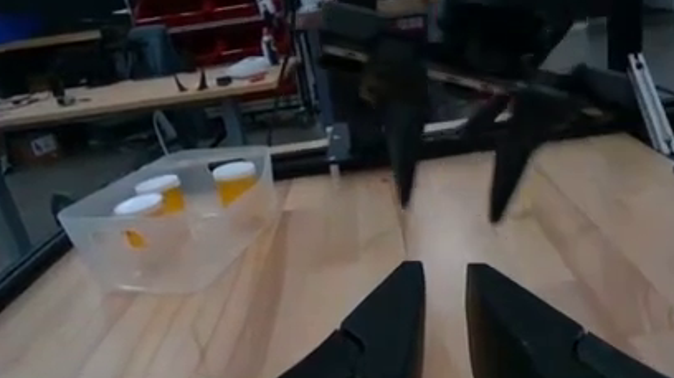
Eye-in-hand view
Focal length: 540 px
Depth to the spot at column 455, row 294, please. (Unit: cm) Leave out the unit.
42.5
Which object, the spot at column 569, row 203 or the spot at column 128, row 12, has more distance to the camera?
spot at column 128, row 12
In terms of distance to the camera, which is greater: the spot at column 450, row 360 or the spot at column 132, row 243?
spot at column 132, row 243
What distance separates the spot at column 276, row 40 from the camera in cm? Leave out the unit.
257.6
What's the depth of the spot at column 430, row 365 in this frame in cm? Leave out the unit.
35.3
